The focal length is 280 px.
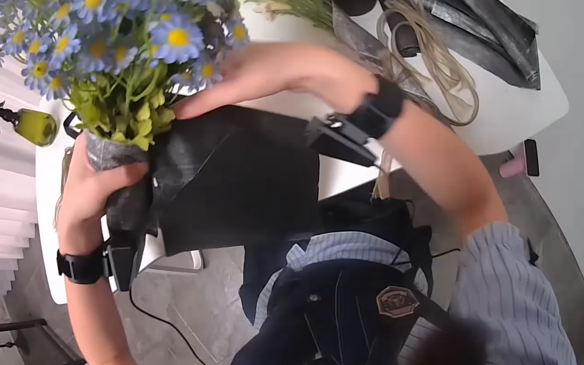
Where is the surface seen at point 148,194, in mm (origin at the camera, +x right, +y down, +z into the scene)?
(-141, 14, 253)

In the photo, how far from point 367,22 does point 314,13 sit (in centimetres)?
9.7

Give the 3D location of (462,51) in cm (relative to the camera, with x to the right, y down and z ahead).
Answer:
(28.9, -21.3, 37.2)

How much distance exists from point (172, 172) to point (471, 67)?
1.511 ft

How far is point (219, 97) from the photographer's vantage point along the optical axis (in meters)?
0.20

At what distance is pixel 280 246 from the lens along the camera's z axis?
0.52 m

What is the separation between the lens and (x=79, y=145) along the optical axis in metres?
0.20

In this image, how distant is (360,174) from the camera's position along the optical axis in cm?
39.1

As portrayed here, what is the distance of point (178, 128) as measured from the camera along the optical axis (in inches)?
9.48

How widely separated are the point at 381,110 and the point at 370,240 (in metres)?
0.30

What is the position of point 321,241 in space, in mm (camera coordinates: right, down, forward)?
(51, 103, 487)

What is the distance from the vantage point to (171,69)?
6.36 inches

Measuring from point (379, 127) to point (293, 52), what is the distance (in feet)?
0.30

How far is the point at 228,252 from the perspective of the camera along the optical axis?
3.845 feet

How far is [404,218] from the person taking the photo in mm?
551

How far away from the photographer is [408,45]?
377 mm

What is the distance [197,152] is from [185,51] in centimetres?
16.2
